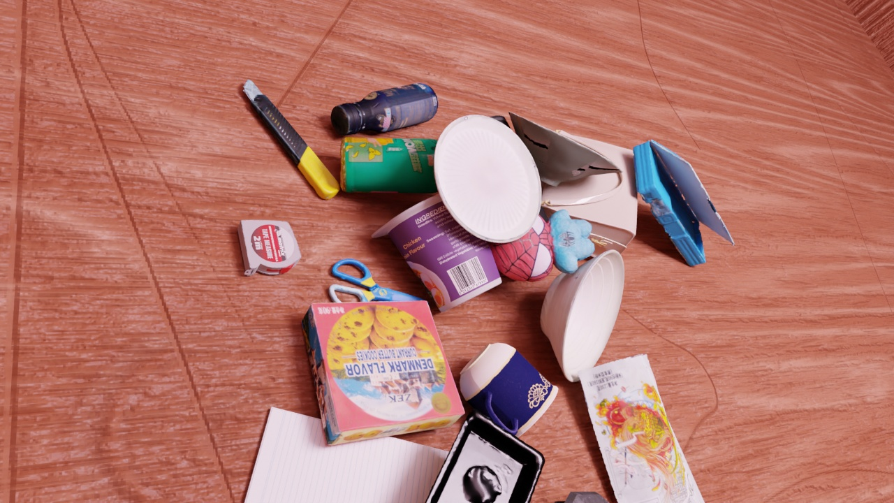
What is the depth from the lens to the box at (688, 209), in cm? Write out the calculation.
Edge pixels: (633, 151), (705, 258)
True size across the line of sight ≈ 20.2 cm
Size in the image = sqrt((705 - 633)^2 + (258 - 151)^2) = 129 px
Focal length ≈ 640 px
Distance = focal length * true size / size in the image = 640 * 20.2 / 129 = 100.2 cm
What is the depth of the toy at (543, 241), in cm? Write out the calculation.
Edge pixels: (492, 252), (592, 229)
True size across the line of sight ≈ 12.7 cm
Size in the image = sqrt((592 - 492)^2 + (252 - 229)^2) = 103 px
Distance = focal length * true size / size in the image = 640 * 12.7 / 103 = 78.9 cm
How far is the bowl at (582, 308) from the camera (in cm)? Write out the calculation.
Edge pixels: (614, 250), (570, 382)
True size across the line of sight ≈ 18.0 cm
Size in the image = sqrt((614 - 570)^2 + (382 - 250)^2) = 139 px
Distance = focal length * true size / size in the image = 640 * 18.0 / 139 = 82.9 cm
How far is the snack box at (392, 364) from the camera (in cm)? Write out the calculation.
Edge pixels: (370, 302), (396, 435)
True size across the line of sight ≈ 14.4 cm
Size in the image = sqrt((396 - 370)^2 + (435 - 302)^2) = 136 px
Distance = focal length * true size / size in the image = 640 * 14.4 / 136 = 67.8 cm
